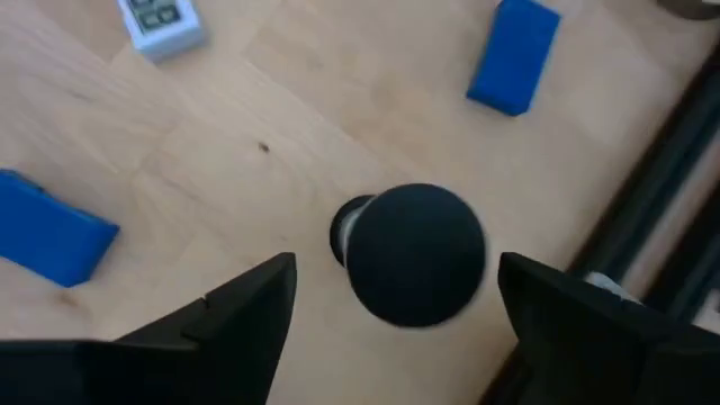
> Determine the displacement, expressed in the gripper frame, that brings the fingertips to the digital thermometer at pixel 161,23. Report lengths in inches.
left by 4.6 inches, then up by 3.1 inches, then forward by 4.5 inches
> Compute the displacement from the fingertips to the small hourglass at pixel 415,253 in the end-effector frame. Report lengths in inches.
right by 0.2 inches, then up by 0.3 inches, then back by 0.3 inches
